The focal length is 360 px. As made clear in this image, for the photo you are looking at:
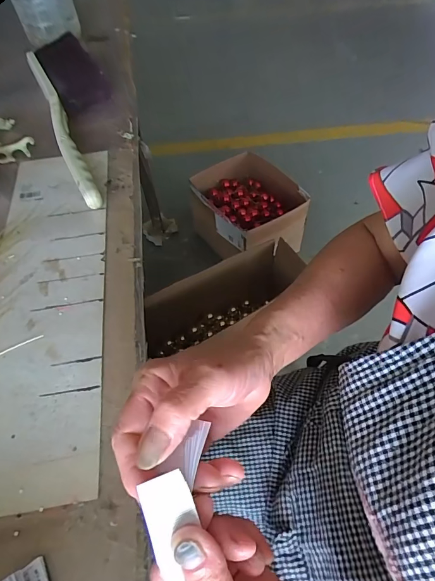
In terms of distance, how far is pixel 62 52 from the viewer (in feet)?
1.810

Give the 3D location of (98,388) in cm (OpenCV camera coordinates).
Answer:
(-9.7, 8.0, 29.3)

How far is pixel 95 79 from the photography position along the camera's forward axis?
1.696 feet

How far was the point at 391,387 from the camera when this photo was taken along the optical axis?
0.664 ft

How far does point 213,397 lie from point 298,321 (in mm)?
110

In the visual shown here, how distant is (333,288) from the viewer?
30.0cm

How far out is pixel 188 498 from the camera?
0.174 meters

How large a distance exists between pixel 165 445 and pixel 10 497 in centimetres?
15.8

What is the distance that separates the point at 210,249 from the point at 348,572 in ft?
3.683

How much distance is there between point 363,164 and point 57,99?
1388 millimetres

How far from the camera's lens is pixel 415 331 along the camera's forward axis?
210 millimetres

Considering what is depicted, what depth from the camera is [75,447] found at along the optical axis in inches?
10.56

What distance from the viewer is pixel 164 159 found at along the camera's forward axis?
156.7 cm

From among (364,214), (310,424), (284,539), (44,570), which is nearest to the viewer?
(44,570)

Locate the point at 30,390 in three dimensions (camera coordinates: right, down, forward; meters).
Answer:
(-0.154, 0.082, 0.295)

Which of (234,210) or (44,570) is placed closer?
(44,570)

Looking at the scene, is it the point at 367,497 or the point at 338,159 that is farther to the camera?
the point at 338,159

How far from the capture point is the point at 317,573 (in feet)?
0.943

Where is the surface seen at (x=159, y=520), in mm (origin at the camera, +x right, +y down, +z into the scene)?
(-28, 110, 171)

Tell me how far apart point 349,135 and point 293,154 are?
28.8cm

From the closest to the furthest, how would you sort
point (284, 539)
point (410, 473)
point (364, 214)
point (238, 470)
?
point (410, 473) < point (238, 470) < point (284, 539) < point (364, 214)

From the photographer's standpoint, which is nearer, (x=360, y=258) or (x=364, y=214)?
(x=360, y=258)

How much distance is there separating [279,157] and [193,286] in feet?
3.109
